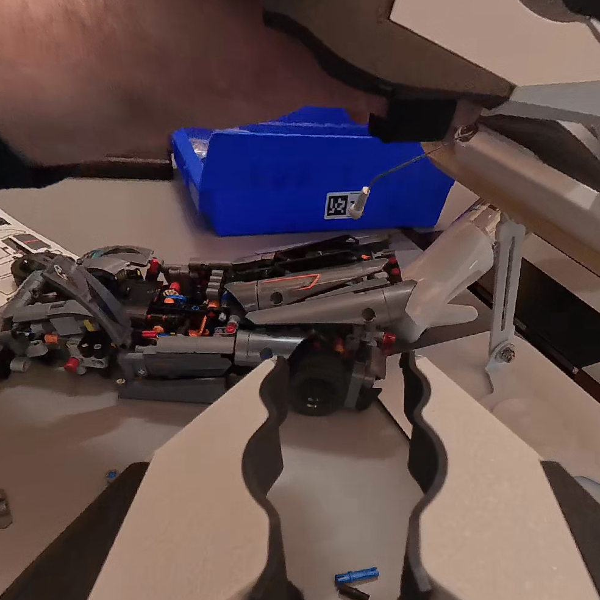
Does the point at <333, 502> appear closer to the camera than the point at <385, 101> in this picture? no
Does the point at <478, 38> appear closer to the camera than the point at <510, 538> in this picture? no
Does the point at <158, 337> appear closer to the camera than the point at <367, 522> in this picture? no
What's the distance from my viewpoint to the point at <372, 470>, in centimetres? Digits only. 29.8
